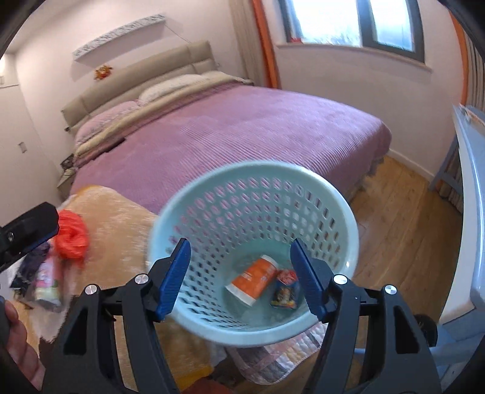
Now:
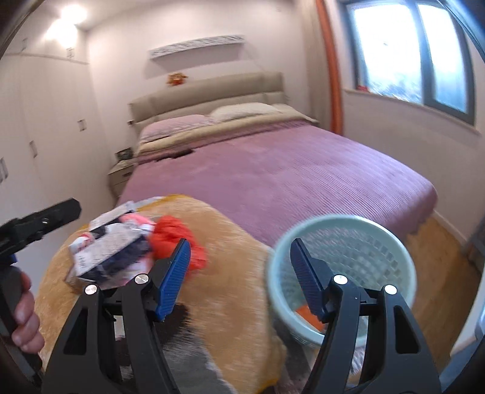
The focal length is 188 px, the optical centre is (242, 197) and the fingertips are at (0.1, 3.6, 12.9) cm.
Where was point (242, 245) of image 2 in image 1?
[124, 223]
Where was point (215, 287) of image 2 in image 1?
[99, 273]
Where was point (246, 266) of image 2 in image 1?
[124, 245]
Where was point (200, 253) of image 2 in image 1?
[80, 240]
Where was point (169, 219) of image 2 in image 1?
[61, 213]
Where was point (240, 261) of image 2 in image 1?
[119, 240]
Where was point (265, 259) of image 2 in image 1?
[148, 233]
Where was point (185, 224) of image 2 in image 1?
[81, 214]
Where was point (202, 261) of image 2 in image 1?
[82, 248]
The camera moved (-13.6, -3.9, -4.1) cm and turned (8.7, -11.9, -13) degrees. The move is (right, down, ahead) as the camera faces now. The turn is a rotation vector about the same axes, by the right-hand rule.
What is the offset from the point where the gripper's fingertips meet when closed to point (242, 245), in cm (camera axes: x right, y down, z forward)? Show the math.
Match in image 1: (124, 223)
Lens distortion: too large to triangulate
Depth ~ 30.8 cm
Right of the camera ~ 0.0 cm
Down from the camera ~ 8.2 cm
From the fingertips = (right, down, depth) - fingertips = (0.0, 8.2, 30.8) - (0.1, 3.6, 12.9) = (-0.1, 4.6, 17.9) cm
Between the fingers? no
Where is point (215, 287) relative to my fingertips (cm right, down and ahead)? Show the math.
Match in image 1: (99, 273)
Lens distortion: too large to triangulate
Depth ~ 24.7 cm
Right of the camera ~ -4.0 cm
Down from the camera ~ 13.0 cm
From the fingertips = (right, down, depth) - fingertips = (-4.0, 13.0, 24.7) - (0.1, 3.6, 12.9) = (-4.1, 9.4, 11.8) cm
Between the fingers? no
